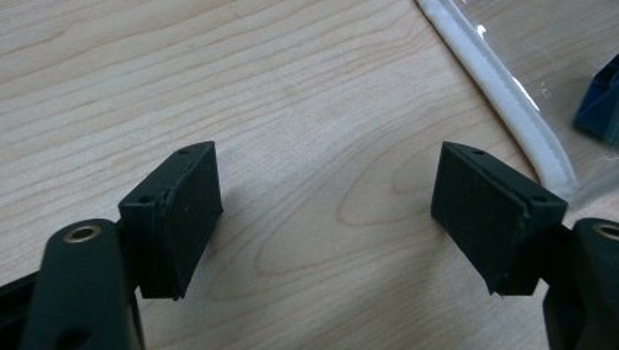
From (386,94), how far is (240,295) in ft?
0.297

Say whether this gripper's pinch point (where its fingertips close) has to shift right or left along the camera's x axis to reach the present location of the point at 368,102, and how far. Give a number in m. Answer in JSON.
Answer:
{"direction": "right", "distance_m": 0.018}

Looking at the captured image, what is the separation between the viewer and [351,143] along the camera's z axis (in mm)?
116

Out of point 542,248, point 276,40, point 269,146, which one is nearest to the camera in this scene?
point 542,248

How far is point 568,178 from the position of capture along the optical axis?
4.20 inches

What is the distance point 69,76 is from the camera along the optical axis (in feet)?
0.408

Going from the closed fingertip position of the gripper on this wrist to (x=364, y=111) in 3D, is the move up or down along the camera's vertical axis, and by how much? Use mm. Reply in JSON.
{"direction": "up", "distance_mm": 20}

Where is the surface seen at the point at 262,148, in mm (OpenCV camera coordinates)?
(-17, -10, 114)

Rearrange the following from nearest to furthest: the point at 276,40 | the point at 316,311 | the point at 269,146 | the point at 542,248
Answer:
the point at 542,248
the point at 316,311
the point at 269,146
the point at 276,40

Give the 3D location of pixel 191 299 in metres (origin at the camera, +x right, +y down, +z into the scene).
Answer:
(-0.035, 0.037, 0.093)

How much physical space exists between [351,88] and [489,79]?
53 millimetres

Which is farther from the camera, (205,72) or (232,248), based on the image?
(205,72)

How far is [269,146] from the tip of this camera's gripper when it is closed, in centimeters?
2.1

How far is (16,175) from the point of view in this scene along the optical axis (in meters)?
0.107

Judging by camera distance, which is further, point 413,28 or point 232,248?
point 413,28

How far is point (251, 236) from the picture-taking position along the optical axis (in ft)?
0.333

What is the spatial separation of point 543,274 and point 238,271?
0.078 metres

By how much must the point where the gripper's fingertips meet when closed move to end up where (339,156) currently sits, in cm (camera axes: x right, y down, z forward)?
(0.6, -0.2, 0.6)

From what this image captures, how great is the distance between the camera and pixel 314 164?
112mm

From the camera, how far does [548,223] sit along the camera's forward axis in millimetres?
65

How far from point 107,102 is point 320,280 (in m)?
0.103

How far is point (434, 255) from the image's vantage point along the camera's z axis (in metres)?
0.101

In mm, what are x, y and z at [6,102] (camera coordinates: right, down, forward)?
(-114, -27, 119)

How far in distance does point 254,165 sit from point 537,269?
0.278ft

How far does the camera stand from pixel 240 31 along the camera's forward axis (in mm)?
137

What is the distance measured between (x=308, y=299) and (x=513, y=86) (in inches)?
4.23

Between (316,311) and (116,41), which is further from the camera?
(116,41)
